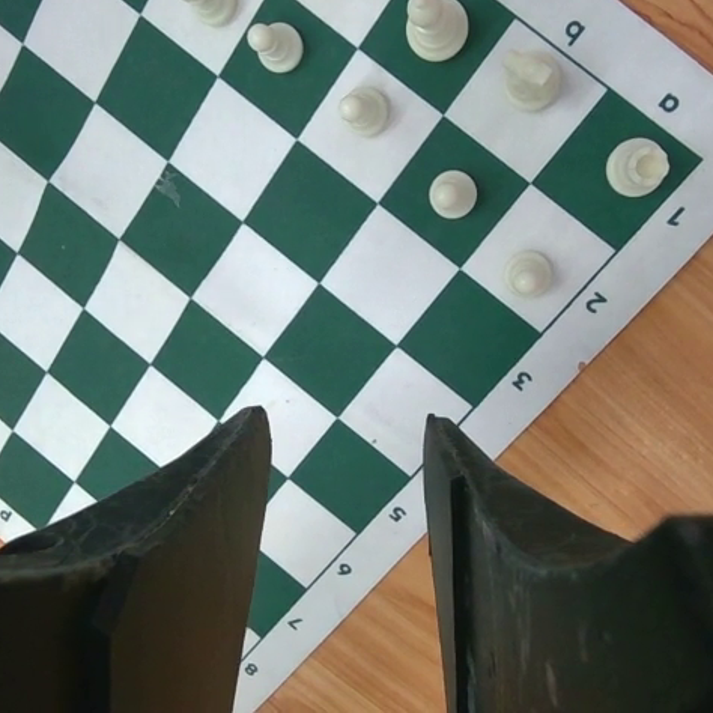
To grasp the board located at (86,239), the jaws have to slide left.
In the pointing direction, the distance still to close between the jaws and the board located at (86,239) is 11.8cm.
